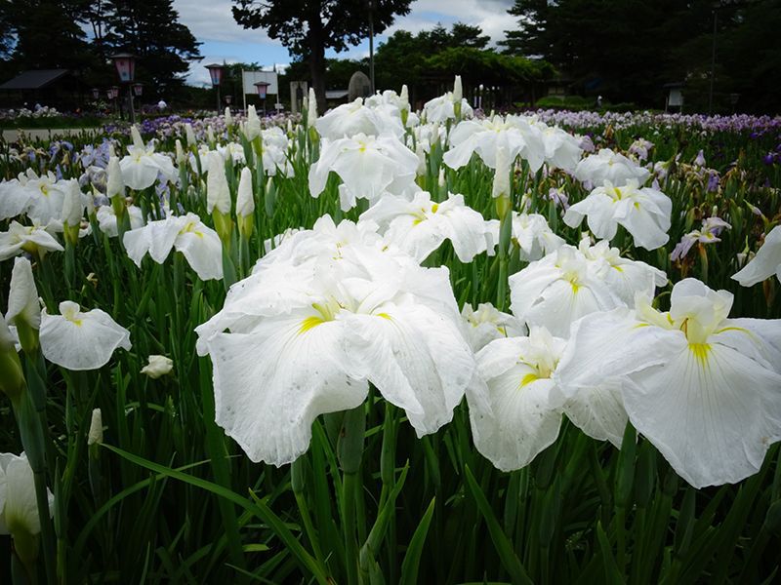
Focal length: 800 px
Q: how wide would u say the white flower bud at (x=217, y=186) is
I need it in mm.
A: ~25 mm
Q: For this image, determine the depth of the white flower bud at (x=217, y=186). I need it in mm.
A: ~916 mm
